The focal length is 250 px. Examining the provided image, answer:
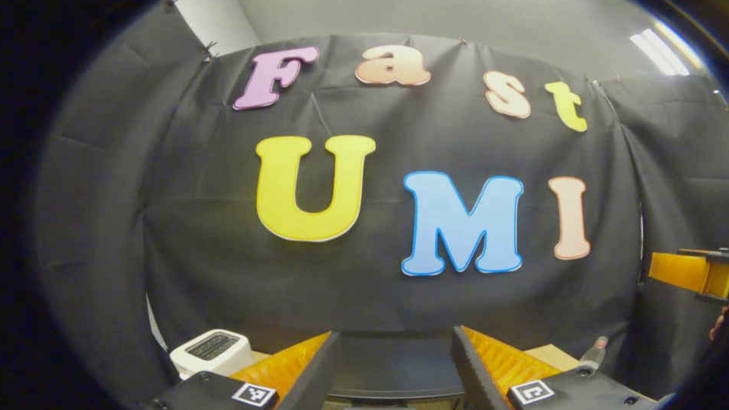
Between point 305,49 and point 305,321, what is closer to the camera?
point 305,321

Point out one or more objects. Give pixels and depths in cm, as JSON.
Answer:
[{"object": "white toaster", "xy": [211, 349], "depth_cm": 39.2}]

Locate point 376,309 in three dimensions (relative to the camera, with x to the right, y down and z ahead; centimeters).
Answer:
(2.7, 31.7, 59.6)

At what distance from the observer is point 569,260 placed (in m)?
0.57

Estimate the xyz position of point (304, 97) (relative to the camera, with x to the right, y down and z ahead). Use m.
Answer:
(-0.206, -0.403, 0.716)

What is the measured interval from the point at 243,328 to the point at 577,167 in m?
1.30

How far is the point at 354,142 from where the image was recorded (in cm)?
66.6

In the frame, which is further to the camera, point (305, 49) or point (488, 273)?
point (305, 49)

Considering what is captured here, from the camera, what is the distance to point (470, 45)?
2.404ft

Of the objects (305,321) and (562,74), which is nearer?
(305,321)

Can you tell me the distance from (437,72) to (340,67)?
33.9 centimetres

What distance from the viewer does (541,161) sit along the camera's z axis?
0.63m

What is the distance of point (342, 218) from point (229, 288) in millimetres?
436

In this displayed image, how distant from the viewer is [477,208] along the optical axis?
0.61m

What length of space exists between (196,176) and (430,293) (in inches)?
33.12

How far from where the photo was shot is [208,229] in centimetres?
65.1

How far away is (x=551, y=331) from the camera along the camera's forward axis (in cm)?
53.8

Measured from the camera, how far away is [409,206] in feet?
2.07
